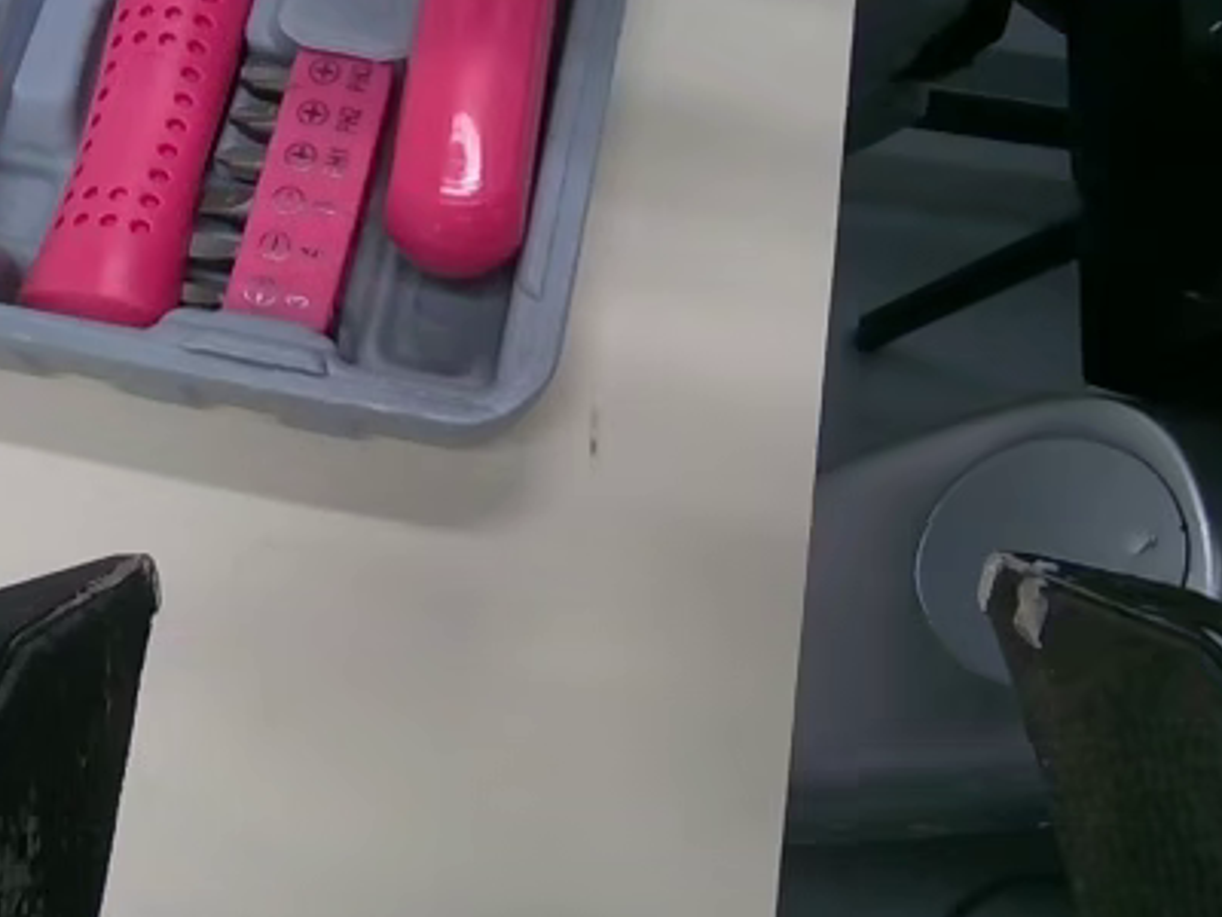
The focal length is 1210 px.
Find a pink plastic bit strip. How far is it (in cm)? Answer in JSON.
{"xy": [316, 184], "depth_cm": 18.2}
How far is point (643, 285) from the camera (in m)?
0.20
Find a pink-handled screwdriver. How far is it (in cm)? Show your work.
Pixel: (117, 243)
Edges: (117, 9), (239, 49)
Size in the image = √((239 - 117)² + (49 - 9)²) = 128 px
True size ≈ 2.0 cm
Depth = focal length × true size / size in the image = 1210 × 2.0 / 128 = 18.9 cm
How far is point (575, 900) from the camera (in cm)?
17.1
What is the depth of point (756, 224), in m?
0.20
